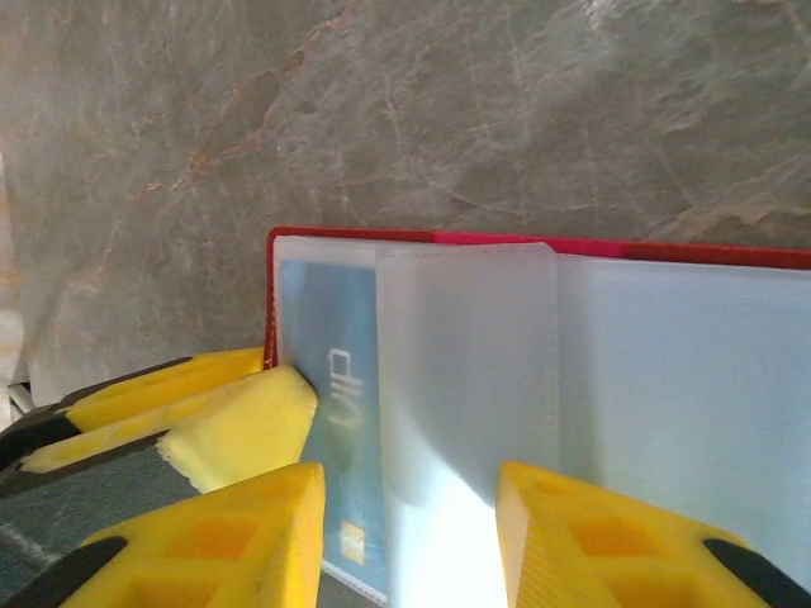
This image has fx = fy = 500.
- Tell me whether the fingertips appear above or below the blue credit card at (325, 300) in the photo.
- In the photo, the fingertips are below the blue credit card at (325, 300).
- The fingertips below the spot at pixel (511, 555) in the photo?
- Nope.
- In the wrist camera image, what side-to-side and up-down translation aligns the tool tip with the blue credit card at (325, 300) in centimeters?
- You'd go 2.2 centimeters left and 1.7 centimeters up.
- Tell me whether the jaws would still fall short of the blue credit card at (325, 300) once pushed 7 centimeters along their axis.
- nope
